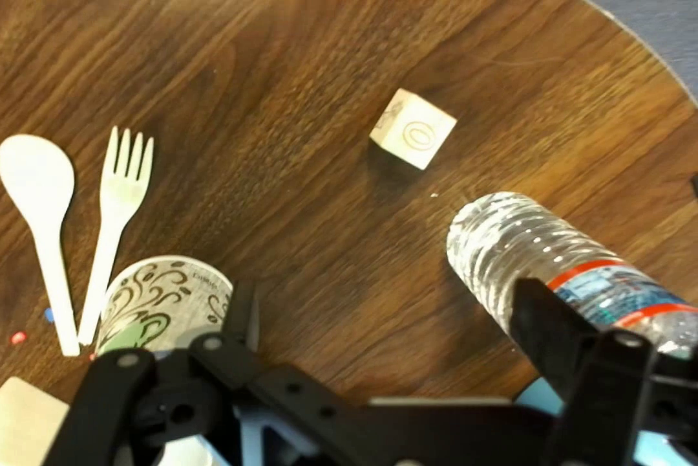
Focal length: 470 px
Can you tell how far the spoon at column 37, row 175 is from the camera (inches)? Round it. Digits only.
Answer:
10
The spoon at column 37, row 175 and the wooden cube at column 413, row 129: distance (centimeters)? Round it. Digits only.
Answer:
20
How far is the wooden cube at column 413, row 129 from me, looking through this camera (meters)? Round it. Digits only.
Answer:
0.24
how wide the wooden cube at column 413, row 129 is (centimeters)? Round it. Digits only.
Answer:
4
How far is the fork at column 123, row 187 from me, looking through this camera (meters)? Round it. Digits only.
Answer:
0.27
